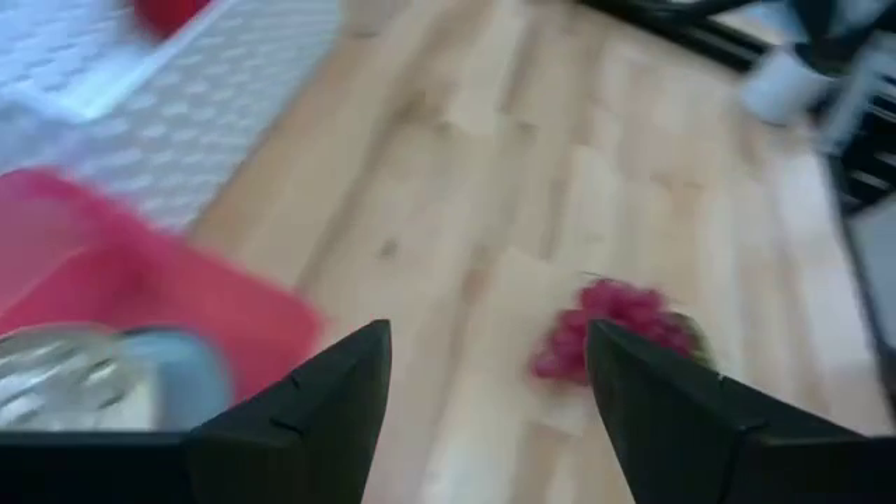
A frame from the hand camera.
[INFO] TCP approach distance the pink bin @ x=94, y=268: 0.165 m.
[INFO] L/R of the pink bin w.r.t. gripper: Left.
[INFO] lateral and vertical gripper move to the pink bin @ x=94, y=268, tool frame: 0.236 m left and 0.048 m down.
